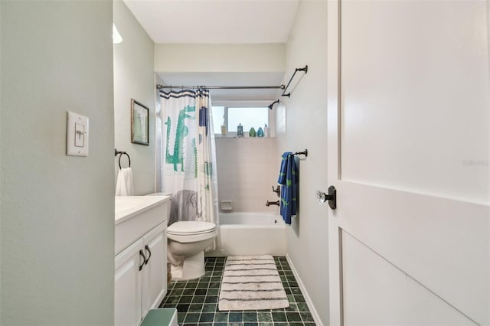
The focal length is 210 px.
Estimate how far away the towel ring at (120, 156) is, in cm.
167.5
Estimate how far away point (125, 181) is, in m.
1.638
